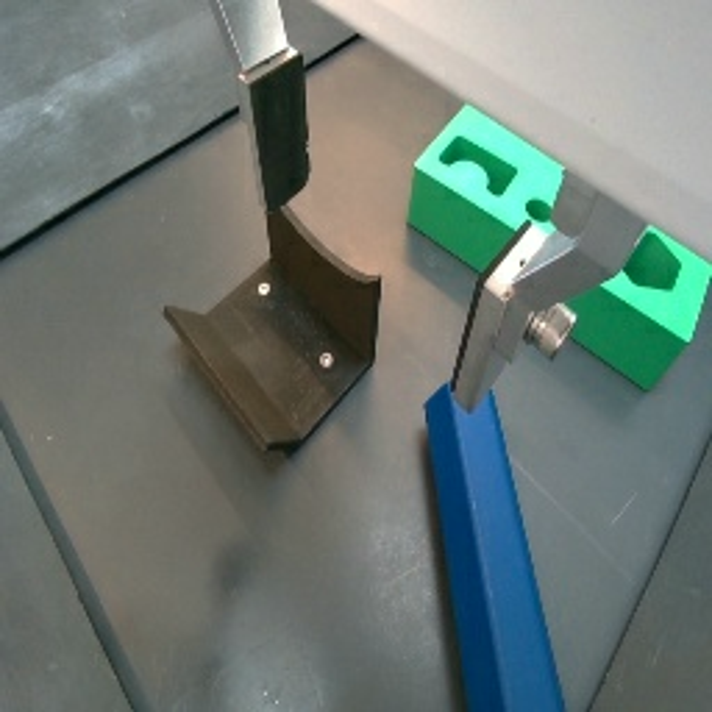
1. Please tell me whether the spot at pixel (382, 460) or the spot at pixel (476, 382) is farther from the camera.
spot at pixel (382, 460)
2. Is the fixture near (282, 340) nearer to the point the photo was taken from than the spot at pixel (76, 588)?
no
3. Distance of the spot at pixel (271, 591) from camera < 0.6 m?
yes
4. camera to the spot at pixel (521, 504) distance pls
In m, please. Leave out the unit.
0.295
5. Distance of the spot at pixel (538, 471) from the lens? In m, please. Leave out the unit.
0.306
